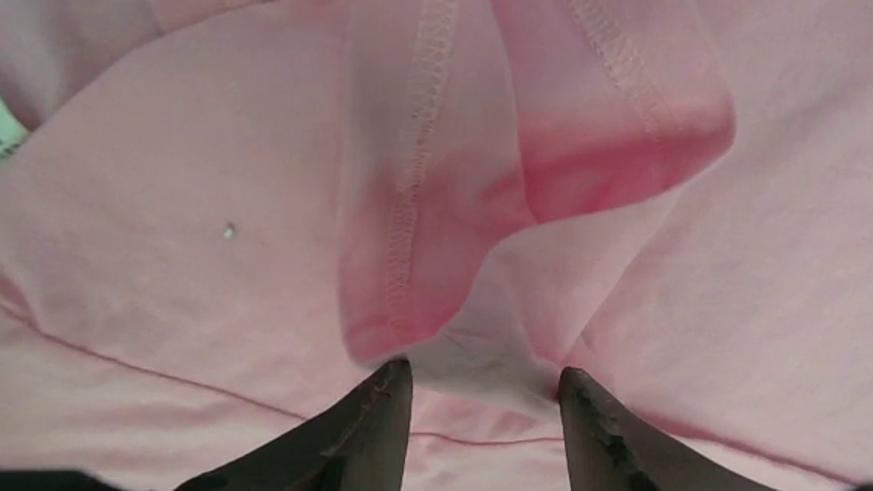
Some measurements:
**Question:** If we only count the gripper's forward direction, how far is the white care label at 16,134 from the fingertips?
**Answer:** Approx. 4.8 cm.

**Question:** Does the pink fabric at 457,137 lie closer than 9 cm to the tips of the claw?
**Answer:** Yes.

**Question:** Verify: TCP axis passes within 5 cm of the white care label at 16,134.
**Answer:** No.

